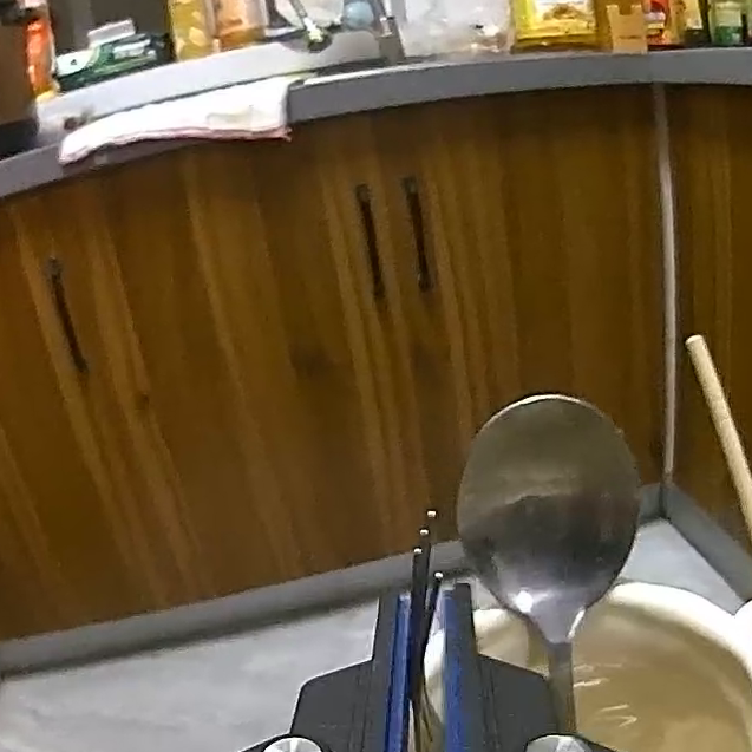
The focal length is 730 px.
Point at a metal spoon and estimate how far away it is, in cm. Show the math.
Position in the image: (548, 483)
Endpoints: (458, 529), (617, 579)
Size in the image = sqrt((617 - 458)^2 + (579 - 529)^2) = 167 px
Actual size ≈ 3.7 cm
Depth = focal length * actual size / size in the image = 730 * 3.7 / 167 = 16.2 cm
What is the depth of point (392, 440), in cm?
103.6
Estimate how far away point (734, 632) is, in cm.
14.5
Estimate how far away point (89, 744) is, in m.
0.933
